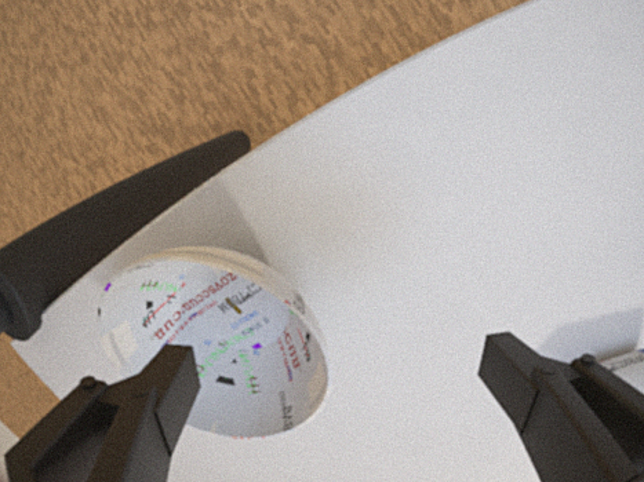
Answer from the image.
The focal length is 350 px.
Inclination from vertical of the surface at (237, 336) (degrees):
90
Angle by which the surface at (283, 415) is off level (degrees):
75
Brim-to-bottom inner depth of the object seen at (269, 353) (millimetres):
55
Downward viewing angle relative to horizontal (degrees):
65
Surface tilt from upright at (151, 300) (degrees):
32
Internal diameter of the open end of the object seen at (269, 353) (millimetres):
125
